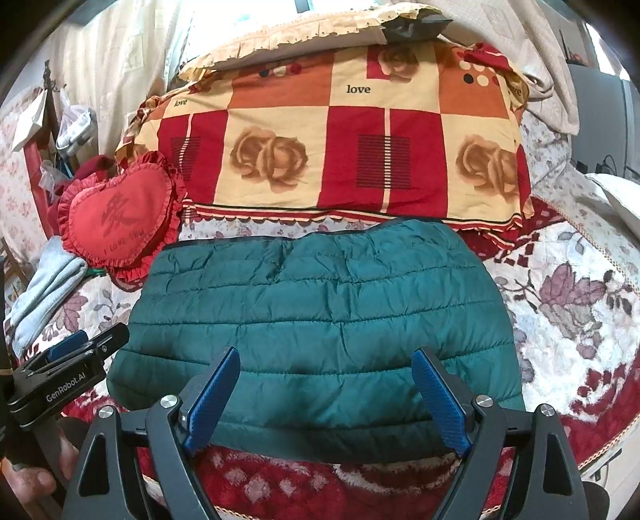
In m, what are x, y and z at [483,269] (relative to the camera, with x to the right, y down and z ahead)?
(0.175, -0.015, 0.229)

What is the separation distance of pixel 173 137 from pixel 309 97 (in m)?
0.416

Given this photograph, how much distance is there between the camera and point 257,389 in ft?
0.577

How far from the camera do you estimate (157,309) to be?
0.251 meters

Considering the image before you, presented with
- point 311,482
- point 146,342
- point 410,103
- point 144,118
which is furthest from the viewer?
point 144,118

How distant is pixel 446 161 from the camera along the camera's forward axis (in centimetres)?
45.6

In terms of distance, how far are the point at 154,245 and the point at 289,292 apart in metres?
0.572

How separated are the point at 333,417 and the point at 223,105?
714 millimetres

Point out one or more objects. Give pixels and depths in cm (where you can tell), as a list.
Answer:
- checked pillow (320, 160): 50.8 cm
- green quilted jacket (315, 319): 20.2 cm
- floral bedspread (567, 295)

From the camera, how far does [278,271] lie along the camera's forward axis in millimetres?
248

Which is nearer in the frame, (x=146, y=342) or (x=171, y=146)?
(x=146, y=342)

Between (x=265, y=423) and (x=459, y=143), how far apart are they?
2.052ft

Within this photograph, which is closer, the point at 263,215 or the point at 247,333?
the point at 247,333

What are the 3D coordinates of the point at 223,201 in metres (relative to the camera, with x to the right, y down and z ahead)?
(-0.246, -0.206, 0.556)

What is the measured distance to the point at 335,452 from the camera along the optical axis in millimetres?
157

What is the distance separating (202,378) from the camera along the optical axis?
0.084 m

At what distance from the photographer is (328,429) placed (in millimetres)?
158

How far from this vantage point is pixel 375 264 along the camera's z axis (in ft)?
0.798
